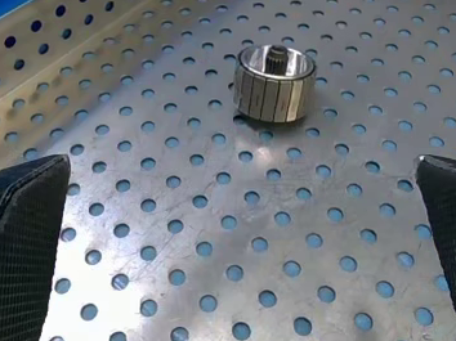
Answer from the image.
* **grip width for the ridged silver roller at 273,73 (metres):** 0.035
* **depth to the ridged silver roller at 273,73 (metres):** 0.228
